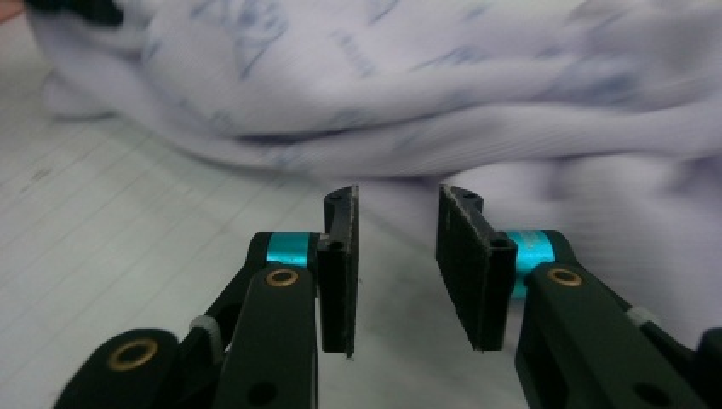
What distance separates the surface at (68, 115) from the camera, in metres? roughly 0.223 metres
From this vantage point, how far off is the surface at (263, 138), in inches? roughly 7.1 inches
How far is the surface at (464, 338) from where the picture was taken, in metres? roughly 0.140 metres
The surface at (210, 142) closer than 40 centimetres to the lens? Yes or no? yes
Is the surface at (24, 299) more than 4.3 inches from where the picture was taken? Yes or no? yes
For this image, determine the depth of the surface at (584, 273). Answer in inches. roughly 2.8 inches
